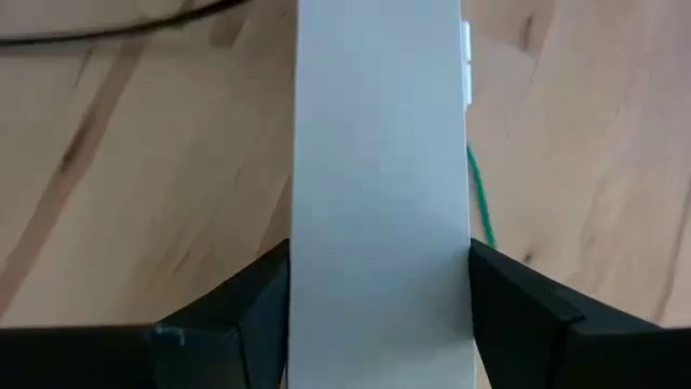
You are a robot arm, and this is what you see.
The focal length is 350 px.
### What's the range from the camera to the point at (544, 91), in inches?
I'd say 6.3 inches.

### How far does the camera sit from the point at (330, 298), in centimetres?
Roughly 8.8 centimetres.

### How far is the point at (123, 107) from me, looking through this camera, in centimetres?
14.5 centimetres.

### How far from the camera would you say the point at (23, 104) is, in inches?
5.6 inches, roughly.

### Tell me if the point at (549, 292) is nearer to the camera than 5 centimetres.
no

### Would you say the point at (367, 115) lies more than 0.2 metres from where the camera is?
no

